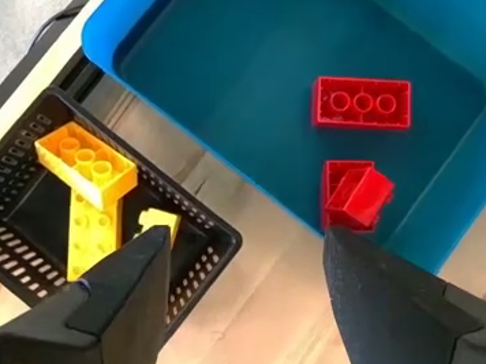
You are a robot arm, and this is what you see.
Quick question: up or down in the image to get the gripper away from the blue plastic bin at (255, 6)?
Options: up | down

down

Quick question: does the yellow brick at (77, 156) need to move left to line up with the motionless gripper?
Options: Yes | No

No

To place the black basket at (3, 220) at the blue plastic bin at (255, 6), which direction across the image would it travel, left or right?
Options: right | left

right

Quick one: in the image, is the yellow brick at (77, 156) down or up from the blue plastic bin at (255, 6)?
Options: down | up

down

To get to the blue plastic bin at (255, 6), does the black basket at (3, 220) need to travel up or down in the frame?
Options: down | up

up

